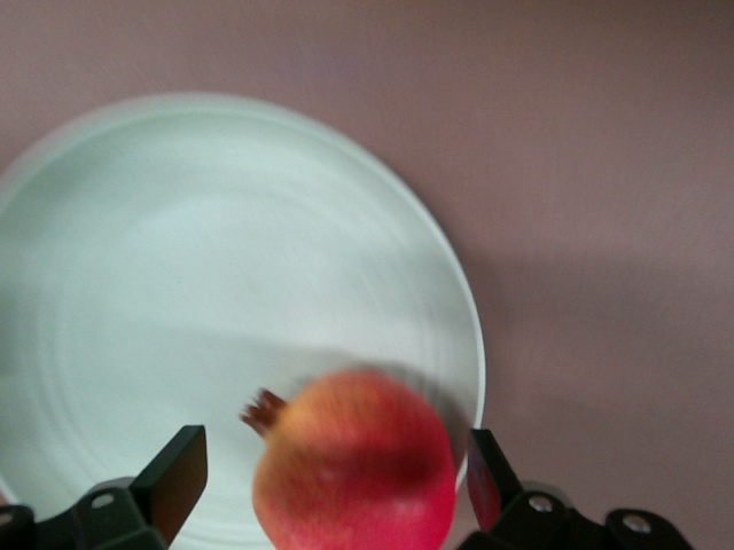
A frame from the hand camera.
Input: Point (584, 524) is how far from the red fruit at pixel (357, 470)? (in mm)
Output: 78 millimeters
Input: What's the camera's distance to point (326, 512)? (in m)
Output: 0.156 meters
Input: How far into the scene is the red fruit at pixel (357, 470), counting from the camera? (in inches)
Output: 6.2 inches
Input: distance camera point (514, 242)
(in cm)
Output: 19.6 centimeters
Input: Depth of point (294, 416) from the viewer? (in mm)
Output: 175 millimeters
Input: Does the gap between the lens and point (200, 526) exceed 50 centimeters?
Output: No
